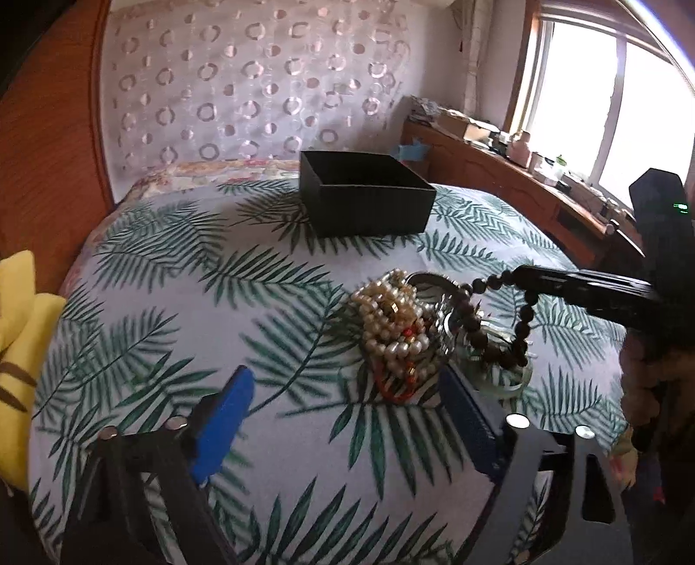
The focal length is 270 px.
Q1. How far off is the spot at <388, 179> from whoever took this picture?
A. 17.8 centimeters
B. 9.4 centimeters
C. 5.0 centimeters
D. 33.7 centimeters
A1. D. 33.7 centimeters

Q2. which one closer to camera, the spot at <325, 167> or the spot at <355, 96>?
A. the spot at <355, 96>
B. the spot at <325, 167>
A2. B. the spot at <325, 167>

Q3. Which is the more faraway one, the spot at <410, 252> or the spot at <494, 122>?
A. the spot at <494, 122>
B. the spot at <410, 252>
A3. A. the spot at <494, 122>

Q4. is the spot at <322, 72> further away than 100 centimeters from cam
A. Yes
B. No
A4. A. Yes

